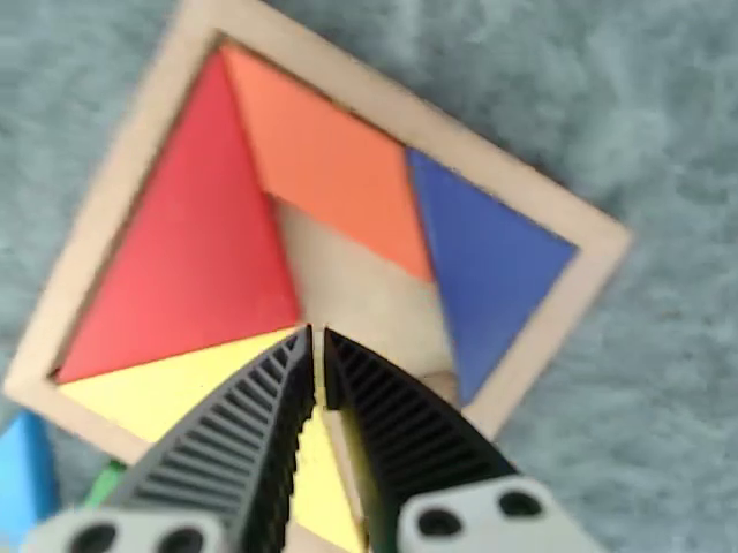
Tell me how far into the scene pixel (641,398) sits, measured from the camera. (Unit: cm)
About 14.1 cm

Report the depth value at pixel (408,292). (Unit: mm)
About 135 mm

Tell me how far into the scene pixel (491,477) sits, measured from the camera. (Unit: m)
About 0.082 m

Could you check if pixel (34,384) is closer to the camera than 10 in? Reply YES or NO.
YES

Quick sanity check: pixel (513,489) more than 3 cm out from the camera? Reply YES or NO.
YES

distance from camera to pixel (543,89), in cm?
About 12.8 cm

